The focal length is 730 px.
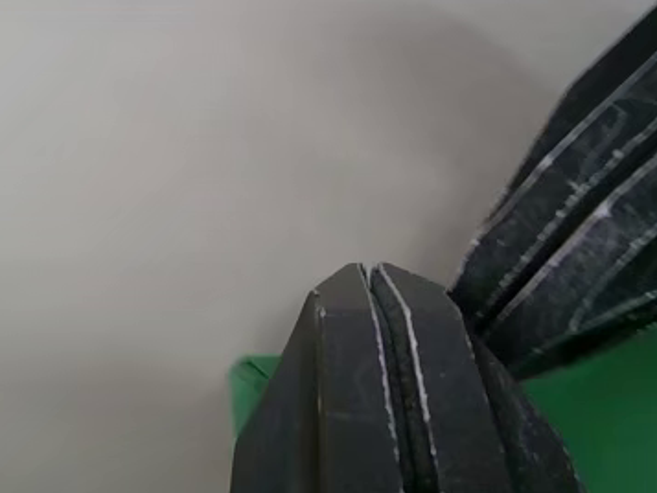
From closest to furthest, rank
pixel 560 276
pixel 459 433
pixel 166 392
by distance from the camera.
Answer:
pixel 459 433, pixel 560 276, pixel 166 392

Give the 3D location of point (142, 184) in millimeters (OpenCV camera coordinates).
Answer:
(-33, -11, 127)

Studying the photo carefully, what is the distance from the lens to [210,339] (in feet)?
0.357

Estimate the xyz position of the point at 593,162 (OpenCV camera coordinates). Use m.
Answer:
(0.031, -0.010, 0.085)

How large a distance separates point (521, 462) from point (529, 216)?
3.4 centimetres

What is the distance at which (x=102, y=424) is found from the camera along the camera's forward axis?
0.328 feet

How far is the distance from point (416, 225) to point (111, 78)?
6.9 centimetres

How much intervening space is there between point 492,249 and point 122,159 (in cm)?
7.3

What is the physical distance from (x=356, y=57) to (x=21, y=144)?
0.067 m

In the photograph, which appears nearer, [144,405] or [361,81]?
[144,405]

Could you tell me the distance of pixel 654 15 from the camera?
0.302 feet

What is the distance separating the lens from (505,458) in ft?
0.203

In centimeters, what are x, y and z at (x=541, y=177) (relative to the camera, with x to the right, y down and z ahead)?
(2.5, -0.8, 8.7)

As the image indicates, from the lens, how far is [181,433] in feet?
0.327

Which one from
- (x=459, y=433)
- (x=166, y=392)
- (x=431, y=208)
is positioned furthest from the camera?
(x=431, y=208)

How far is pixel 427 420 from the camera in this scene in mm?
63

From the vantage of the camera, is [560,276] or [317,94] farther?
[317,94]

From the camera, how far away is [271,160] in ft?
0.430

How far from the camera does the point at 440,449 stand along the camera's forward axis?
0.201ft

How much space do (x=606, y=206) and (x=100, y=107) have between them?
0.096 metres

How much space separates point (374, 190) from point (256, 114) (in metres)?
0.028

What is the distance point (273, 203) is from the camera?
0.125m

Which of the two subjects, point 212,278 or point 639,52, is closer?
point 639,52
